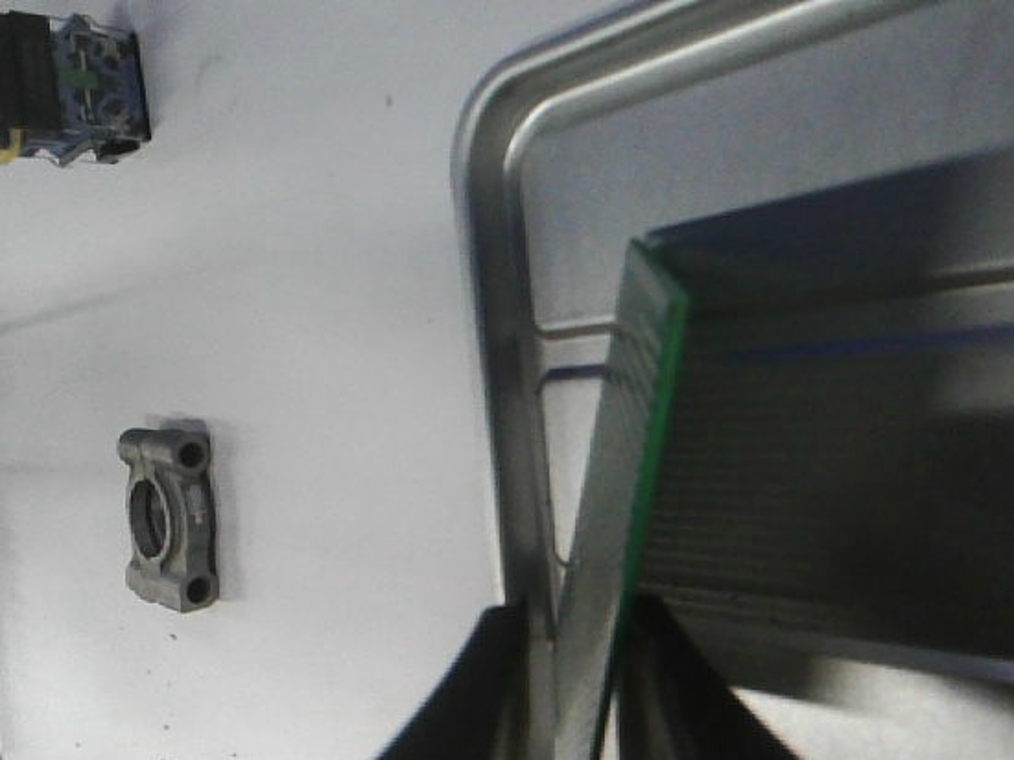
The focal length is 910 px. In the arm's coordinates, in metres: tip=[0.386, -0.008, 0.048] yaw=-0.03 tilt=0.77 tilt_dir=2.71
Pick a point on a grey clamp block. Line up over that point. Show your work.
Grey clamp block: at (168, 489)
Going straight down, the gripper lands at: (611, 657)
Gap right in the image ≈ -0.189 m
Gap up in the image ≈ 0.002 m
Image right, in the arm's axes = (cos(yaw), sin(yaw)) = (cos(-0.03), sin(-0.03)) = (1.000, -0.030)
Image up, in the arm's axes = (-sin(yaw), cos(yaw)) = (0.030, 1.000)
Move = gap right · image right + gap up · image up = -0.189 · (1.000, -0.030) + 0.002 · (0.030, 1.000) = (-0.189, 0.008) m
New position = tip + move = (0.386, -0.008) + (-0.189, 0.008) = (0.197, 0.000) m
Distance to move = √((-0.189)² + 0.008²) = 0.189 m
Lined up before the move (within 0.02 m)? 0.189 ≥ 0.02, so no
